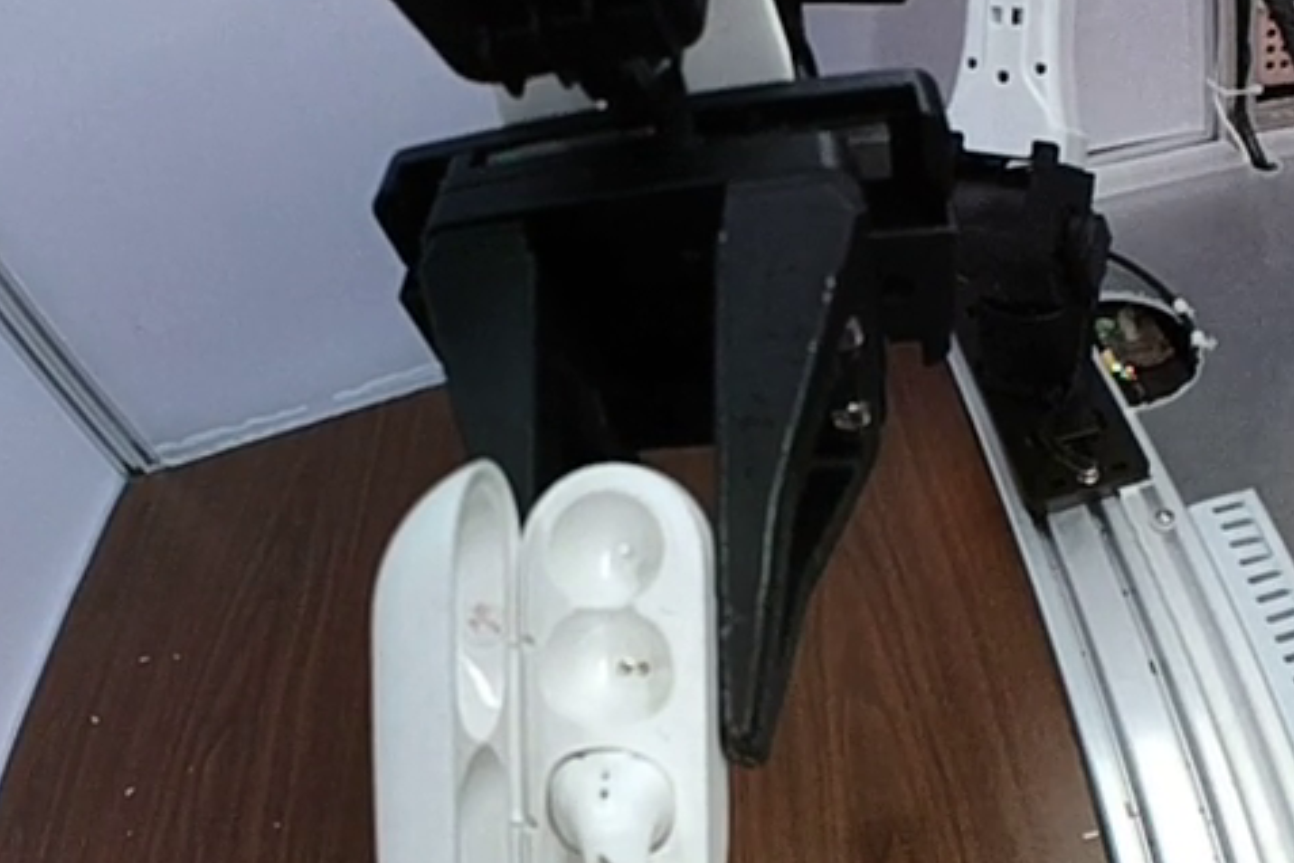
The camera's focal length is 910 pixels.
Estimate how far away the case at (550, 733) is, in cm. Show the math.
True span ≈ 4.0 cm
Opposite edges: (376, 738), (718, 729)
Apparent span = √((718 - 376)² + (738 - 729)²) = 342 px
Distance = focal length × true span / apparent span = 910 × 4.0 / 342 = 10.6 cm
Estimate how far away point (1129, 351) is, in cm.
47.4
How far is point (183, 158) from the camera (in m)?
0.630
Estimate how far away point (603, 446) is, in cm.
15.8
